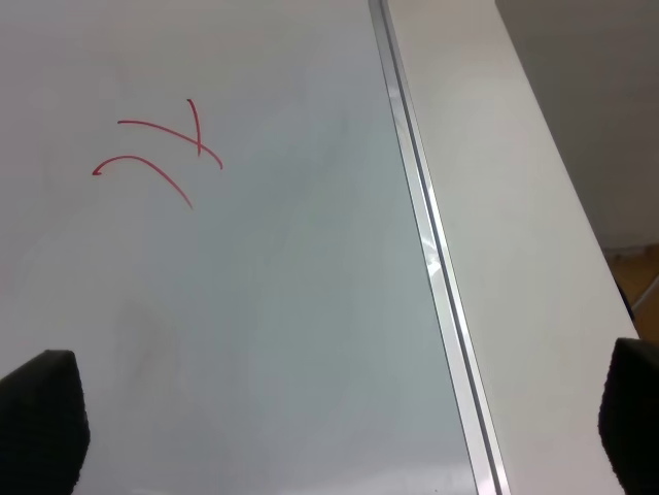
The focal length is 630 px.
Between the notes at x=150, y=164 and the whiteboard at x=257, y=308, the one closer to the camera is the whiteboard.
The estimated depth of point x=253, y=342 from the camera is 40.5 cm.
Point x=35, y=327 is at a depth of 40.8 cm.
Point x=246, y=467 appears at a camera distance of 35.6 cm.
